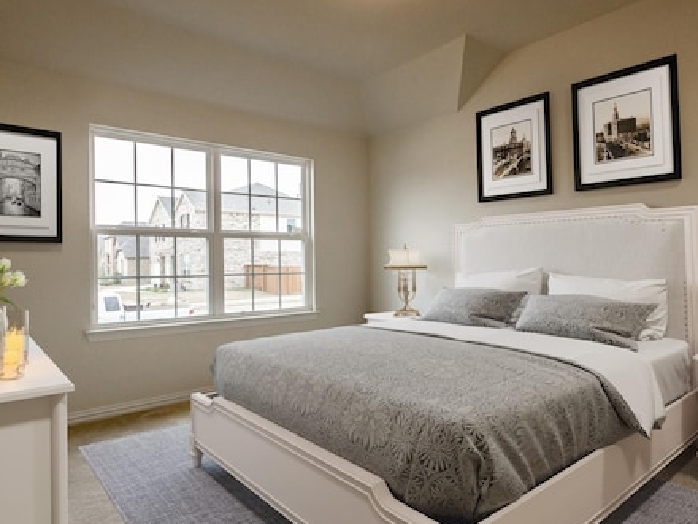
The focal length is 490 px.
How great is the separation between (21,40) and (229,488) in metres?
3.06

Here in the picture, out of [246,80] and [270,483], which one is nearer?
[270,483]

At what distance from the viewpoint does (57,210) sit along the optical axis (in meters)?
3.62

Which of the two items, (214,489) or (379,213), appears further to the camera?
(379,213)

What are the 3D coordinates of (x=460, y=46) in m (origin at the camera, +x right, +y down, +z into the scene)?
(0.86, -1.65, 3.62)

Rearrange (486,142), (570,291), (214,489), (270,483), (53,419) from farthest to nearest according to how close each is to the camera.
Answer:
(486,142) → (570,291) → (214,489) → (270,483) → (53,419)

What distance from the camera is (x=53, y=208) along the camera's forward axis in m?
3.60

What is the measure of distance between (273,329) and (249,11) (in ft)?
8.68

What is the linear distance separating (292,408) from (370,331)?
102 centimetres

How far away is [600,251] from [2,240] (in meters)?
3.91

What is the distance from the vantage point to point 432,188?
4485 millimetres

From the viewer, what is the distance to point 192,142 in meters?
4.22

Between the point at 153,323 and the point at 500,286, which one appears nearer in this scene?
the point at 500,286

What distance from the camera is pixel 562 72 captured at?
133 inches

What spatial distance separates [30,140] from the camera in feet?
11.5

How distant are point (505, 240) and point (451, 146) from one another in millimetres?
1084

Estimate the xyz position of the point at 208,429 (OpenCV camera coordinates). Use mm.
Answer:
(-718, 872, 2679)

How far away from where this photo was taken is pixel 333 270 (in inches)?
198

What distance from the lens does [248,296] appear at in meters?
4.61

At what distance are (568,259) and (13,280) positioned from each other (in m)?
3.08

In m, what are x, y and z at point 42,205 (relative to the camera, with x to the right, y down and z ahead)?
(-2.05, -0.39, 3.56)

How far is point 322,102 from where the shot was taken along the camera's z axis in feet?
15.1

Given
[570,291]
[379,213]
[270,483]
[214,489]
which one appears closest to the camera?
[270,483]
